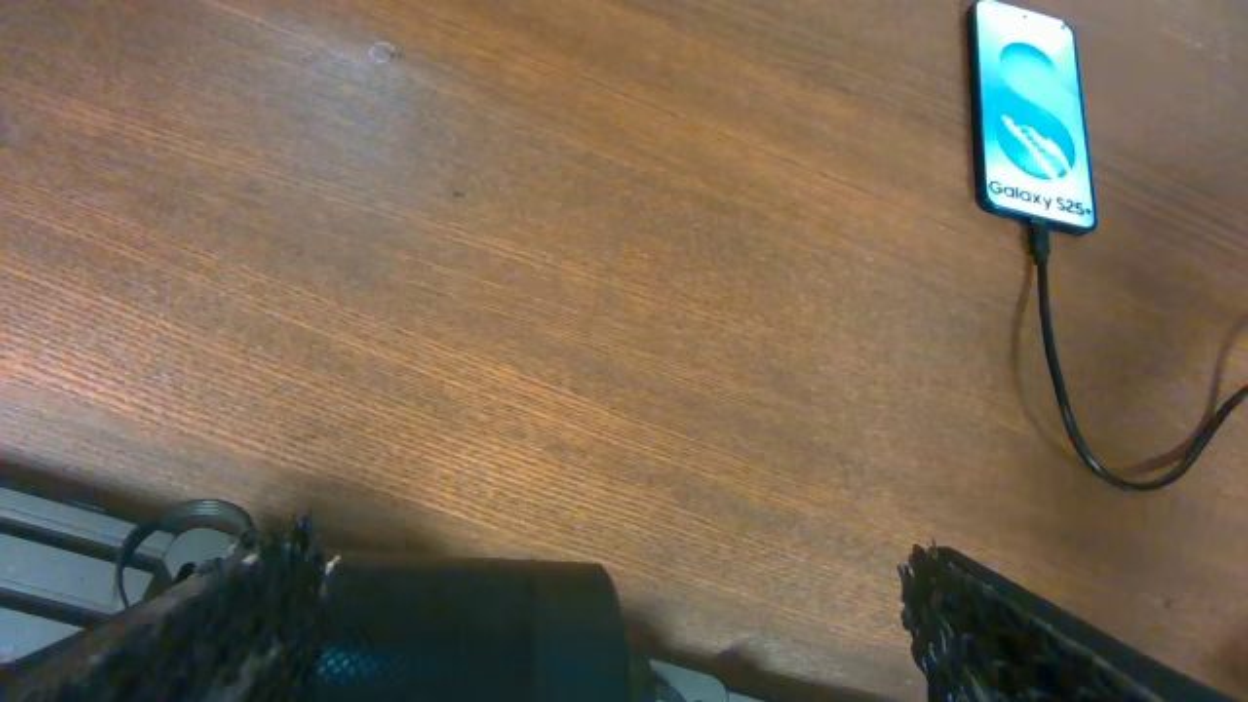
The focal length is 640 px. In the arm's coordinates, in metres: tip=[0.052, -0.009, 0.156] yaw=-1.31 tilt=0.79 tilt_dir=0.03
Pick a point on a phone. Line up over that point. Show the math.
Phone: pixel (1034, 158)
Spot straight below the gripper: (526, 561)
Offset right in the image ≈ 0.290 m
Offset up in the image ≈ 0.231 m
Image right, in the arm's axes = (cos(yaw), sin(yaw)) = (cos(-1.31), sin(-1.31)) = (0.258, -0.966)
Image up, in the arm's axes = (-sin(yaw), cos(yaw)) = (0.966, 0.258)
Move = offset right * image right + offset up * image up = 0.290 * (0.258, -0.966) + 0.231 * (0.966, 0.258) = (0.298, -0.221) m
Goal = tip + move = (0.052, -0.009) + (0.298, -0.221) = (0.350, -0.230) m
Distance to move = sqrt(0.298^2 + (-0.221)^2) = 0.371 m
Lined up before moving (within 0.02 m)? 0.371 >= 0.02, so no
